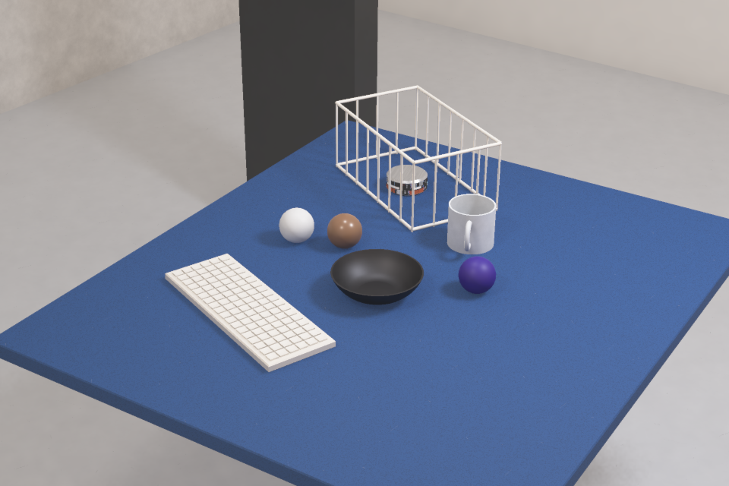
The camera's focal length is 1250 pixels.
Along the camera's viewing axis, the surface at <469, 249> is 2.32m out.
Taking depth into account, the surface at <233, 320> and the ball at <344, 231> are 0.32m apart.
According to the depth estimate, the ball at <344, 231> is 2.32m from the camera.
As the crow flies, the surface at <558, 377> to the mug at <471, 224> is 0.41m.
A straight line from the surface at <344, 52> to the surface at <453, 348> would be 1.59m long.
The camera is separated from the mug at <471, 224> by 2.30m.
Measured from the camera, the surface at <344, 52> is 3.48m away.
